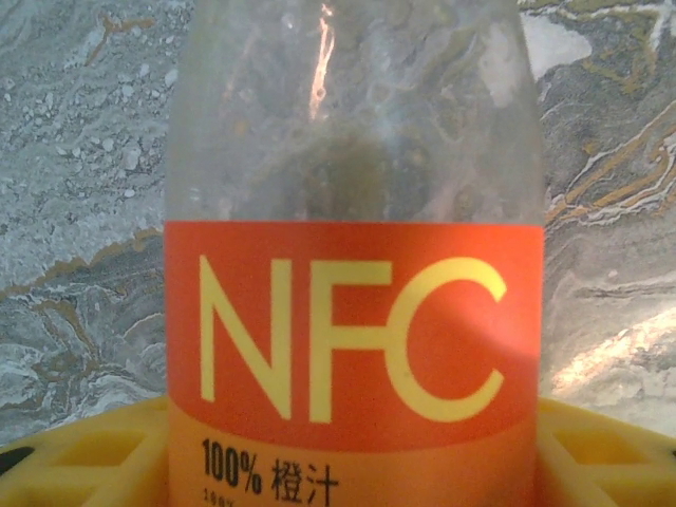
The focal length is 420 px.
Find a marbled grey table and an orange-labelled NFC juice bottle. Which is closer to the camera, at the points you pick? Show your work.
Marbled grey table: at (74, 211), depth ≈ 11.1 cm
Orange-labelled NFC juice bottle: at (354, 317), depth ≈ 4.9 cm
Comparison: 4.9 < 11.1
Closer to the camera: orange-labelled NFC juice bottle
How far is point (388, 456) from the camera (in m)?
0.050
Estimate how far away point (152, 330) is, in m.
0.112
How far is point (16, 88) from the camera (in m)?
0.108
